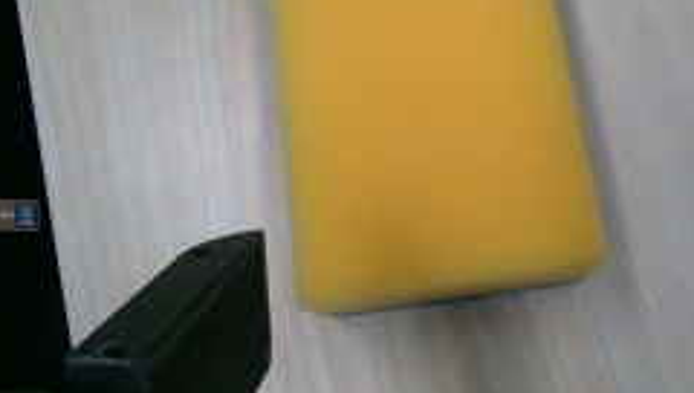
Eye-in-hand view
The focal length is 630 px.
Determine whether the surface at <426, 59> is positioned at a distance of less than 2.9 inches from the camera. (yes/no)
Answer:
no
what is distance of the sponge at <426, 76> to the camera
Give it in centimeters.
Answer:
14.7 centimeters
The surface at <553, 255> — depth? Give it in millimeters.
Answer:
132 millimeters
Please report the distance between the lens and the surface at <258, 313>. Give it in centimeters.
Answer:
9.2 centimeters
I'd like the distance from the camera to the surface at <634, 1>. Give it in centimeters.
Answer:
17.8 centimeters
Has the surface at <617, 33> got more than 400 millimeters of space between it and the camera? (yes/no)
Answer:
no
